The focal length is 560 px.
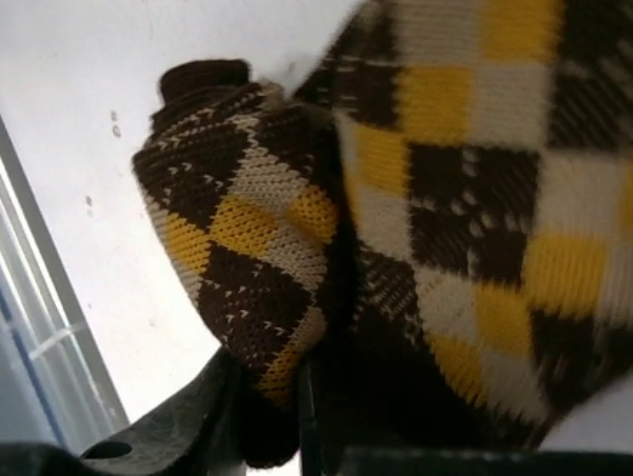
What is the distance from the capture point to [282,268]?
0.393 feet

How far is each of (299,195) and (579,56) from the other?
59 millimetres

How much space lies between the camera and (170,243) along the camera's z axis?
0.128 m

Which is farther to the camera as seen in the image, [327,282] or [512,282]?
[327,282]

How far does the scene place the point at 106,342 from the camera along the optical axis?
24.1cm

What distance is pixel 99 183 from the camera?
21.0 centimetres

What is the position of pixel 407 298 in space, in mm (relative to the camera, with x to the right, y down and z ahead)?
(19, 12, 116)

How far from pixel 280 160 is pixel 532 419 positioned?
0.072m

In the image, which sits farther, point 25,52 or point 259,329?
point 25,52

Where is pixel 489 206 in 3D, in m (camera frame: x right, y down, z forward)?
(0.030, -0.005, 0.098)

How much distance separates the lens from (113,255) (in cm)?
21.7

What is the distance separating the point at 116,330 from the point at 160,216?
0.124 meters

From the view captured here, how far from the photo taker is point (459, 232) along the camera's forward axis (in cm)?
10.4

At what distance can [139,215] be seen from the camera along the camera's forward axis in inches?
7.81

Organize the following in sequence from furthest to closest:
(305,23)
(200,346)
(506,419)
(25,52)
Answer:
(25,52) > (200,346) > (305,23) > (506,419)

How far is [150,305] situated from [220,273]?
3.82 inches

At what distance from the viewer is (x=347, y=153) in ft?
0.363

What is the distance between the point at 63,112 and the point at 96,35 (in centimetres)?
4.1

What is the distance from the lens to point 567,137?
8.7cm

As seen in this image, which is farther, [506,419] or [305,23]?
[305,23]

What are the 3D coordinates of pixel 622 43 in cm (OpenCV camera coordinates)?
(4.2, -2.7, 8.1)

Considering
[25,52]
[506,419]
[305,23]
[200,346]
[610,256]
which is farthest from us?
[25,52]
